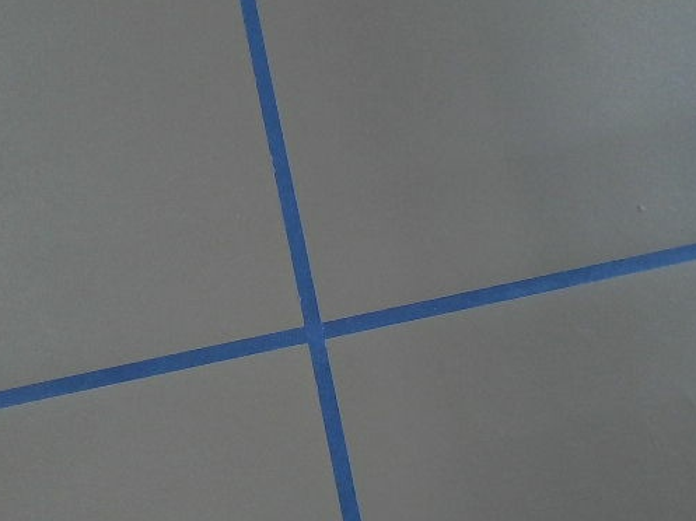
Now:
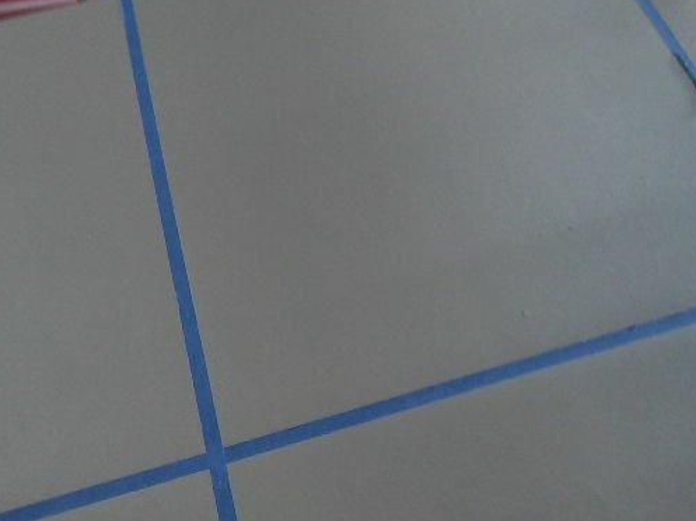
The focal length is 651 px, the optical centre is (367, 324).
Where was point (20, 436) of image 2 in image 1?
[116, 294]
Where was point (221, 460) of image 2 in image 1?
[320, 335]
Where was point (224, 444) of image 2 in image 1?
[323, 320]
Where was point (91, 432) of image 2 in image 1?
[188, 296]
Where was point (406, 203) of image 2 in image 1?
[524, 69]
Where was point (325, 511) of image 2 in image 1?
[422, 394]
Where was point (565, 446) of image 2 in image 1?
[664, 349]
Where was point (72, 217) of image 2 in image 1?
[154, 55]
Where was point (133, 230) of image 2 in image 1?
[223, 76]
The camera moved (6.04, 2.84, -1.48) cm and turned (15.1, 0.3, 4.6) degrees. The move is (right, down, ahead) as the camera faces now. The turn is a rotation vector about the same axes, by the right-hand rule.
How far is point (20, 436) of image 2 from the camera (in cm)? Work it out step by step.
Same point in image 1: (116, 294)
Lens distortion: small
Corrected for the turn = (116, 294) rotated by (-15.1, -0.3, -4.6) degrees = (111, 489)
Disparity in x = 111 - 20 = 91 px
Pixels from centre = 111 - 367 = -256 px
Depth = (focal length * move right - pixels from centre * move ahead) / disparity = (651 * 6.04 - (-256) * (-1.48)) / 91 = (3932.04 - 378.88) / 91 = 3553.16 / 91 = 39.0 cm
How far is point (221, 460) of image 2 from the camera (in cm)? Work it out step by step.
Same point in image 1: (320, 335)
Lens distortion: small
Corrected for the turn = (320, 335) rotated by (-15.1, -0.3, -4.6) degrees = (323, 515)
Disparity in x = 323 - 221 = 102 px
Pixels from centre = 323 - 367 = -44 px
Depth = (focal length * move right - pixels from centre * move ahead) / disparity = (651 * 6.04 - (-44) * (-1.48)) / 102 = (3932.04 - 65.12) / 102 = 3866.92 / 102 = 37.9 cm
